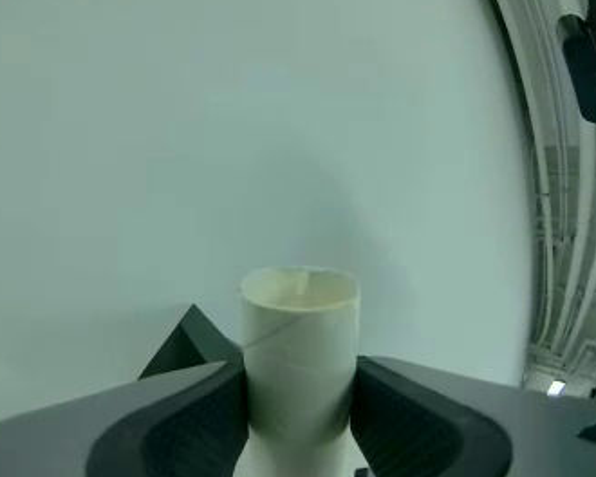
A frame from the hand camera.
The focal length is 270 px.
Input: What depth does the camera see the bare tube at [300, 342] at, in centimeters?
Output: 7.6 centimeters
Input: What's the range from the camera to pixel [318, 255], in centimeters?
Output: 30.9 centimeters
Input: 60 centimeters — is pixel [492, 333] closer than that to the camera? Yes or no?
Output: No
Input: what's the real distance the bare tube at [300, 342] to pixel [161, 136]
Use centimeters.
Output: 19.3 centimeters
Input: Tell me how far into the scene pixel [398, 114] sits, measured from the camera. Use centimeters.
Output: 37.8 centimeters
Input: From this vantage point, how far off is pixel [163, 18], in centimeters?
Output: 17.5 centimeters
